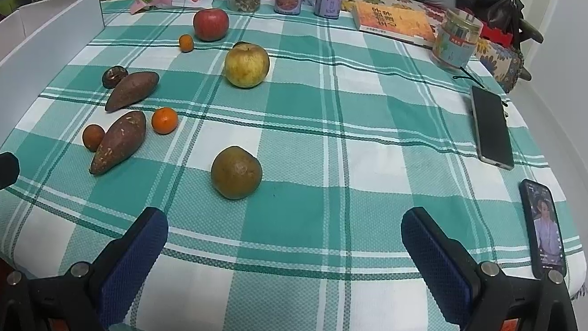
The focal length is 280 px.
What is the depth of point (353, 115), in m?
0.37
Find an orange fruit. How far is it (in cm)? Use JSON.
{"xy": [165, 119], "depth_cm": 30.5}
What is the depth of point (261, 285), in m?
0.20
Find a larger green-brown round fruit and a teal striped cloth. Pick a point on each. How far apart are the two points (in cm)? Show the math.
Larger green-brown round fruit: at (237, 174), depth ≈ 24.1 cm
Teal striped cloth: at (302, 273), depth ≈ 21.5 cm
Difference in the image plane ≈ 10.2 cm
Depth difference = 24.1 - 21.5 = 2.6 cm
Straight-line distance = √(difference in the image plane² + depth difference²) = √(10.2² + 2.6²) = 10.5 cm
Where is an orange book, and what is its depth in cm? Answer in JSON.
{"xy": [404, 24], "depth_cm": 61.5}
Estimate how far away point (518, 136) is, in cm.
38.2
